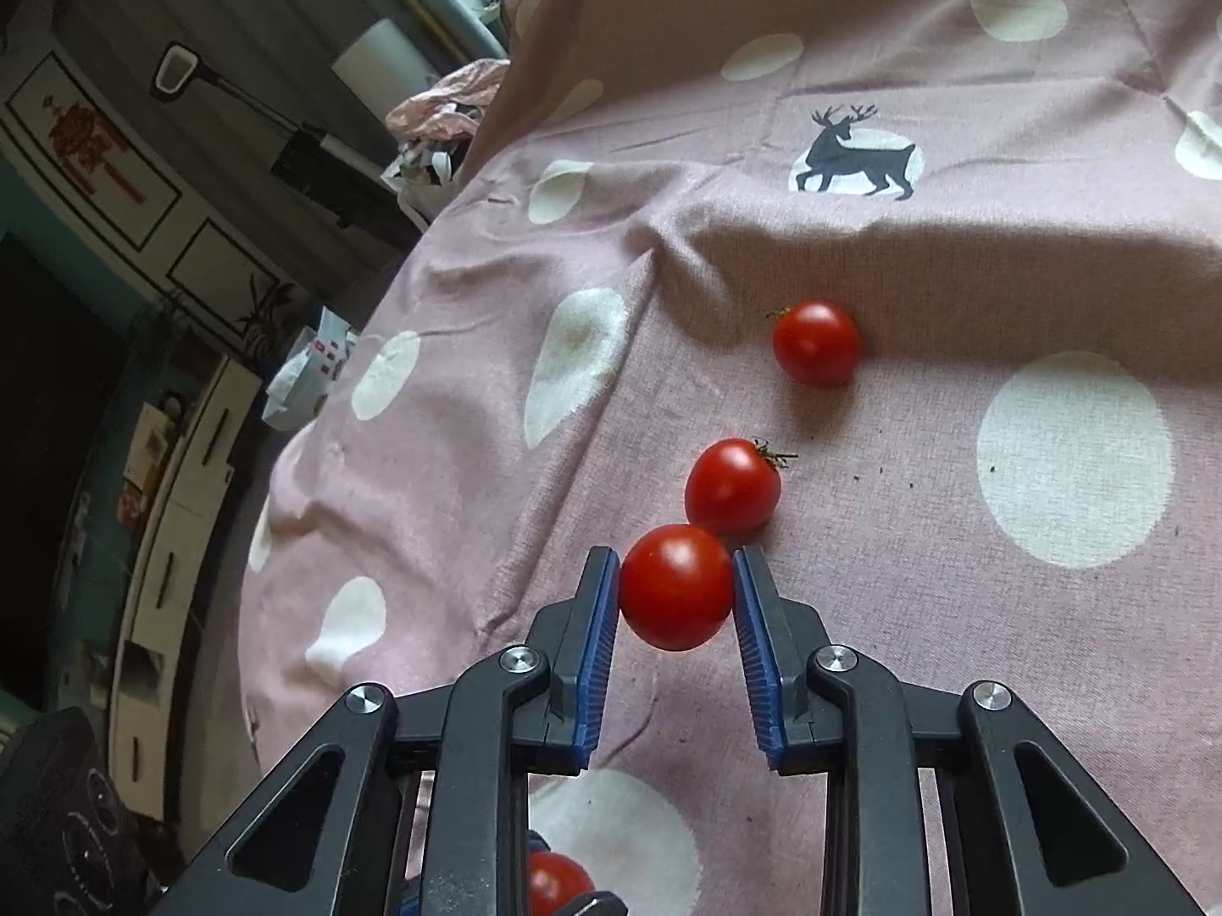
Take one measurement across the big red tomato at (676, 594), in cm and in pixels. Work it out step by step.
Physical size ≈ 3.0 cm
Edge pixels: (676, 524), (676, 650)
Apparent size = 650 - 524 = 126 px
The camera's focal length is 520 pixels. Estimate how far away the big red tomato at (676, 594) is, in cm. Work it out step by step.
Distance = focal length × physical size / apparent size = 520 × 3.0 / 126 = 12.4 cm
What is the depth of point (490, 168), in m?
0.412
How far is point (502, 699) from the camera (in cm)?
6.8
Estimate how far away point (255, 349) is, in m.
1.563
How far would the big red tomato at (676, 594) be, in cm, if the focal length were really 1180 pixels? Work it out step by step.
Distance = focal length × physical size / apparent size = 1180 × 3.0 / 126 = 28.1 cm
